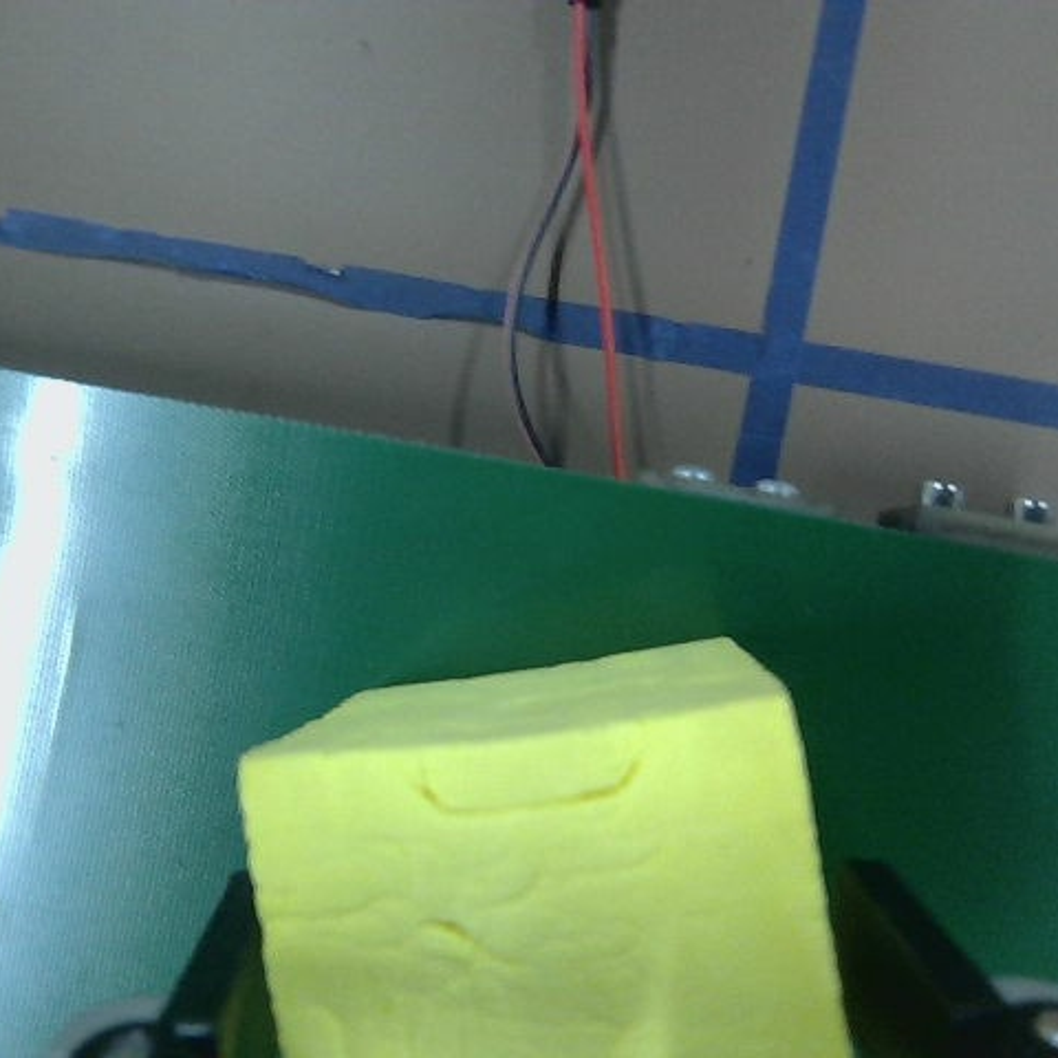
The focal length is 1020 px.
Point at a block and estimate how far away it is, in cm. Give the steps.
Pixel: (541, 862)
Endpoints: (261, 926), (817, 842)
Apparent size = sqrt((817 - 261)^2 + (926 - 842)^2) = 562 px
Actual size: about 7.3 cm
Distance = focal length * actual size / apparent size = 1020 * 7.3 / 562 = 13.2 cm
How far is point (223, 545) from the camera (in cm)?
17.6
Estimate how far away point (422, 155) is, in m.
0.247
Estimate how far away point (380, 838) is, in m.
0.135
